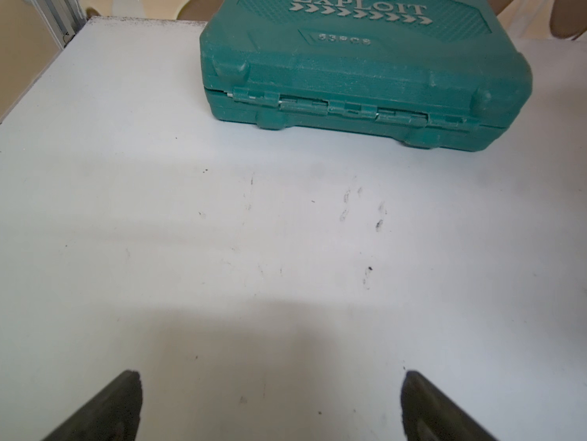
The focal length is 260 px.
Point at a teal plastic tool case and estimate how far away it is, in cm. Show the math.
Location: (420, 74)
Edges: (202, 75), (531, 75)
Apparent size = 531 − 202 = 329 px
Actual size ≈ 22.6 cm
Depth = focal length × actual size / apparent size = 260 × 22.6 / 329 = 17.9 cm
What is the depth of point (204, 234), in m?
0.173
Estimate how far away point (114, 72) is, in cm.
26.9
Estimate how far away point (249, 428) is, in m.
0.123
